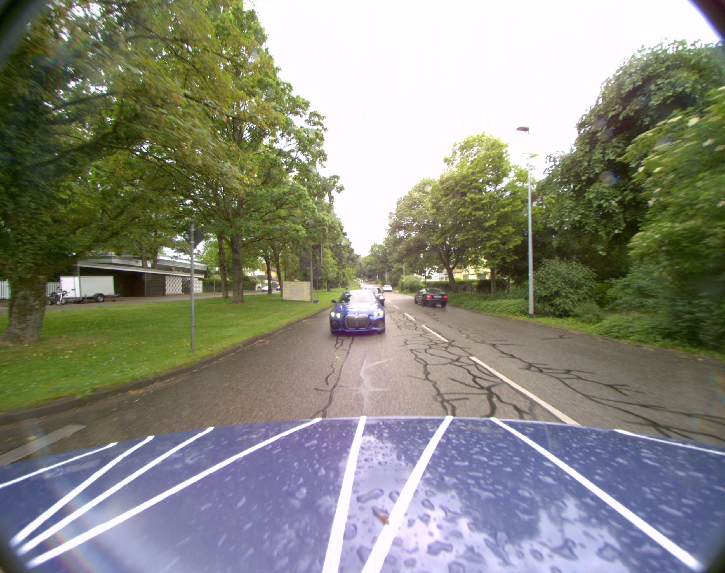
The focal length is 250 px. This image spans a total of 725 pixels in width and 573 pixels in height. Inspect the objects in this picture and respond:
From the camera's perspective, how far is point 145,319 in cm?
1105

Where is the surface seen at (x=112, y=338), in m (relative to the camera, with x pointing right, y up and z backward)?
(-7.51, -1.45, -7.59)

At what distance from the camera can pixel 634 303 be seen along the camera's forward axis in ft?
26.1

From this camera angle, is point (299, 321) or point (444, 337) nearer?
point (444, 337)

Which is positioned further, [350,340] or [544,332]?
[544,332]

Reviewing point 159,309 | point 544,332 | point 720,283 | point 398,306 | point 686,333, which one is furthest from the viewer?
point 398,306

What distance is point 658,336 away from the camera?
21.1ft

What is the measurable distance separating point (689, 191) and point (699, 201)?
18.4 inches

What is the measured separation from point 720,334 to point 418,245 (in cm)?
1917

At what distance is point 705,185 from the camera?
5.42 m

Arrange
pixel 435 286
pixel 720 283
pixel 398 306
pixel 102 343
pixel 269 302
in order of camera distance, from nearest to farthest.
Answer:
pixel 720 283
pixel 102 343
pixel 398 306
pixel 269 302
pixel 435 286

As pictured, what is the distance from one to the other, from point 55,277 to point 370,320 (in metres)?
8.15

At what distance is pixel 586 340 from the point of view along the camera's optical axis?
7692 millimetres

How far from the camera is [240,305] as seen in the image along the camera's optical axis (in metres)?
16.7

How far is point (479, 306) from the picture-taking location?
51.8 feet

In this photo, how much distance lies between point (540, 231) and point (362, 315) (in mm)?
15331

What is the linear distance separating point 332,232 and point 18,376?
12944mm

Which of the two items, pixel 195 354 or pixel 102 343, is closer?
pixel 195 354

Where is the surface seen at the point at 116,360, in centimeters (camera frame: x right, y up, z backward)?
(-546, -158, -562)

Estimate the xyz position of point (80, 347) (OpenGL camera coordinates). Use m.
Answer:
(-7.18, -1.47, -6.45)

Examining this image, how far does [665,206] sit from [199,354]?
11.5 meters

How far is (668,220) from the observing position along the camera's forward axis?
5.84 meters

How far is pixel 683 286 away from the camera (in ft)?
19.0
